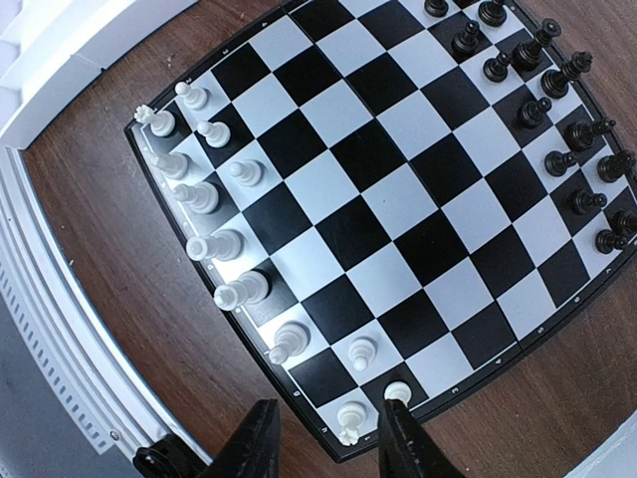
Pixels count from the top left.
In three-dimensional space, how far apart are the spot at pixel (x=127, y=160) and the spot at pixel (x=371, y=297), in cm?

Straight line: 20.4 cm.

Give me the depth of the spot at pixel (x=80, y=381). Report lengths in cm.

Maybe 23.8 cm.

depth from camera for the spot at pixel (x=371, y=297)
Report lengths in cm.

I'd estimate 18.6 cm.

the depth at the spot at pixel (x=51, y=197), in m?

0.240 m.

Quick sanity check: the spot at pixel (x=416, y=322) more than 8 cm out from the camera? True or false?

true

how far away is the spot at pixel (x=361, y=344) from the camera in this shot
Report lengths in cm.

I'd say 18.2 cm.

